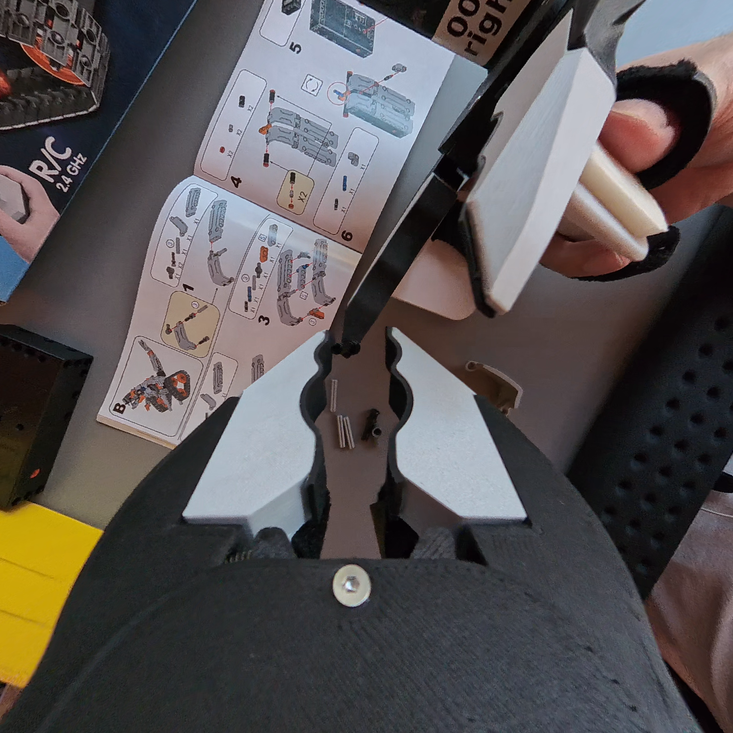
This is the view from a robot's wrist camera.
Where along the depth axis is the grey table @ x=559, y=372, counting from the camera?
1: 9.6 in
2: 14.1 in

1

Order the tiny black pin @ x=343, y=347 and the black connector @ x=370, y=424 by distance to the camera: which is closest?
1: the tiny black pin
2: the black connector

1

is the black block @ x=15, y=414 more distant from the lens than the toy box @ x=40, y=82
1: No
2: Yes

2

